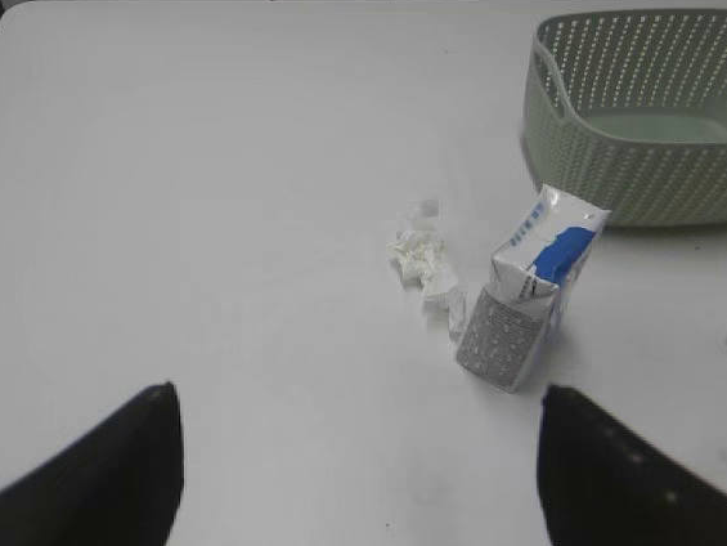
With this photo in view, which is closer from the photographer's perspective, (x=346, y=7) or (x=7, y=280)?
(x=7, y=280)

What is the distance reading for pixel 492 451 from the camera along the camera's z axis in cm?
36.0

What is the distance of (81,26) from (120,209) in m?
0.26

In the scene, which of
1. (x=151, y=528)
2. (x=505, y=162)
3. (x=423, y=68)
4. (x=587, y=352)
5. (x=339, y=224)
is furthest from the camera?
(x=423, y=68)

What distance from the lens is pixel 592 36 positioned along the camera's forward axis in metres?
0.49

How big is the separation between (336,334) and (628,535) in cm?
32.1

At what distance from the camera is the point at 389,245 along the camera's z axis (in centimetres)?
45.2

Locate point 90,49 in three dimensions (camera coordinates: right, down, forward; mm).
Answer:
(-256, -210, 589)

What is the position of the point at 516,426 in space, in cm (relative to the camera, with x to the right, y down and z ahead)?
(8.8, 8.9, 37.0)

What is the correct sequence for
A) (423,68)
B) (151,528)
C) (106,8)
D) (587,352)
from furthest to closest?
(106,8) > (423,68) > (587,352) > (151,528)

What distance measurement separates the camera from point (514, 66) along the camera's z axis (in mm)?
597

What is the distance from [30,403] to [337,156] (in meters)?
0.28

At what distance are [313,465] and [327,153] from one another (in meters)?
0.26

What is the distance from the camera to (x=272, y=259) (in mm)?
440

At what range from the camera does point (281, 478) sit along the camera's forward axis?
1.131ft

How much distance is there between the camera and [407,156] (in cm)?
51.3

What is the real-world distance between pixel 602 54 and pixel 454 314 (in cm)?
26.1

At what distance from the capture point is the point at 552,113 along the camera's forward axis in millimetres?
431

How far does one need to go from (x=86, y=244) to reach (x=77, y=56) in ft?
0.78

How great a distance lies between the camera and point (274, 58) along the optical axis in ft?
1.94

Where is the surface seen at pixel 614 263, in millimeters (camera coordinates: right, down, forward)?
(176, -7, 451)

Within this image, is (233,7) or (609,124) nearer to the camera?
(609,124)

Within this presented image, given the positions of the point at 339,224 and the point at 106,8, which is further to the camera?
the point at 106,8
